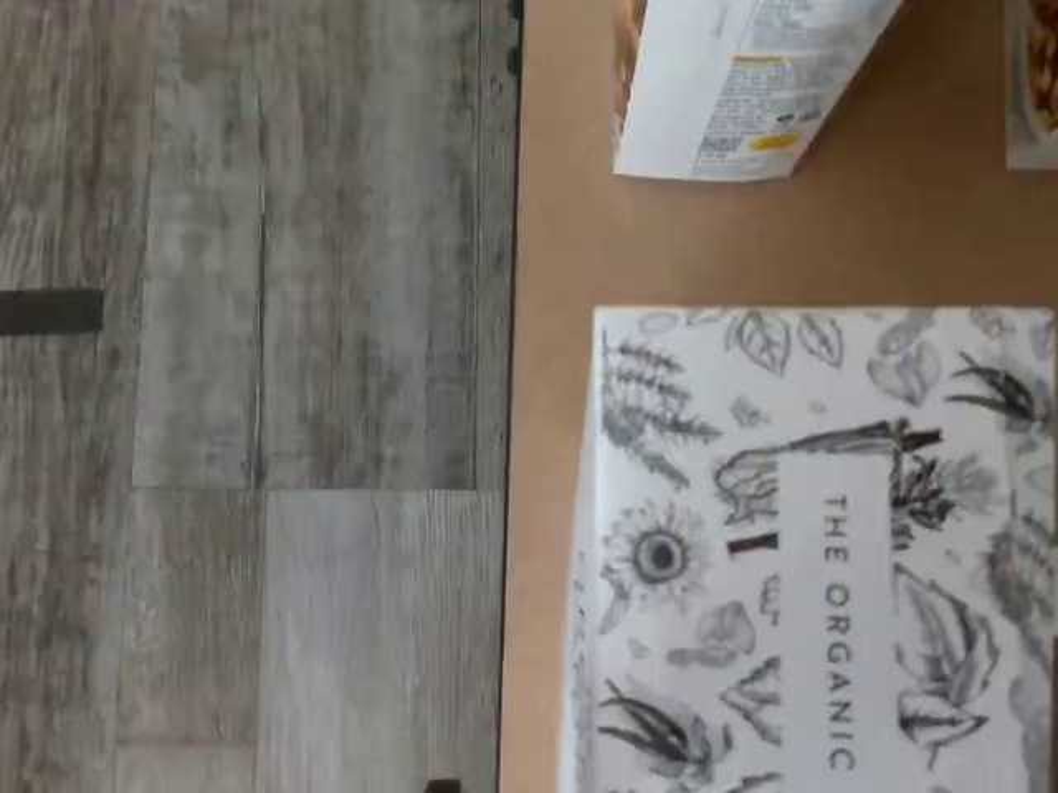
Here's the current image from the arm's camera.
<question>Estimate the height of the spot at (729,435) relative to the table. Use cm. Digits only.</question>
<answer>18.4</answer>
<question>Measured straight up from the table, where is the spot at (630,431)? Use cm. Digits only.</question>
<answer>18.2</answer>
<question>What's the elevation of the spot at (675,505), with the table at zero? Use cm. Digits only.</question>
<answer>18.3</answer>
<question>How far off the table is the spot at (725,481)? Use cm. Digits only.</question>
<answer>18.4</answer>
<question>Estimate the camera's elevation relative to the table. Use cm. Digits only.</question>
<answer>31.9</answer>
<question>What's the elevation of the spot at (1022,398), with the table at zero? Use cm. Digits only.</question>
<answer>18.4</answer>
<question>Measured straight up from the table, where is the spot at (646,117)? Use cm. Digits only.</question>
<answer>5.0</answer>
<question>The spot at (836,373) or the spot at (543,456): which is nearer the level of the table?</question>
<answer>spot at (543,456)</answer>
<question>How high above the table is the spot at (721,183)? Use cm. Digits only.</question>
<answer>0.0</answer>
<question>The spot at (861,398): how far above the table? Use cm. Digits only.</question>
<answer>18.5</answer>
